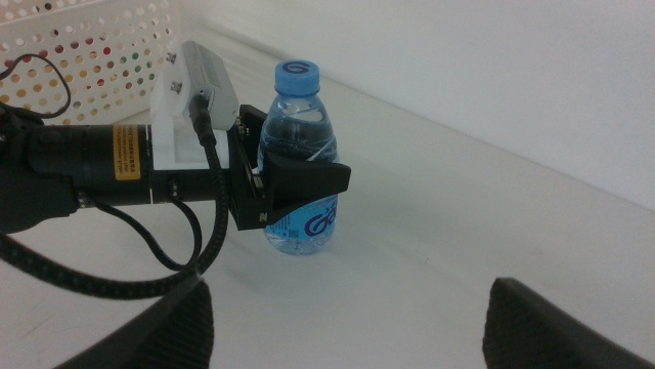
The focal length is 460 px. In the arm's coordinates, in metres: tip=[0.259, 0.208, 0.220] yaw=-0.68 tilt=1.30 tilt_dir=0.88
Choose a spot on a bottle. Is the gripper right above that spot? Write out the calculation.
Bottle: at (297, 128)
Going straight down, the gripper lands: below the image
Error right in the image ≈ -0.025 m
Error up in the image ≈ 0.210 m
Image right, in the arm's axes = (cos(yaw), sin(yaw)) = (cos(-0.68), sin(-0.68)) = (0.778, -0.629)
Image up, in the arm's axes = (-sin(yaw), cos(yaw)) = (0.629, 0.778)
Move = error right × image right + error up × image up = -0.025 × (0.778, -0.629) + 0.210 × (0.629, 0.778) = (0.113, 0.179) m
Goal = tip + move = (0.259, 0.208) + (0.113, 0.179) = (0.372, 0.387) m
Distance to move = √(0.113² + 0.179²) = 0.212 m
Lined up (within 0.02 m)? 0.212 ≥ 0.02, so no
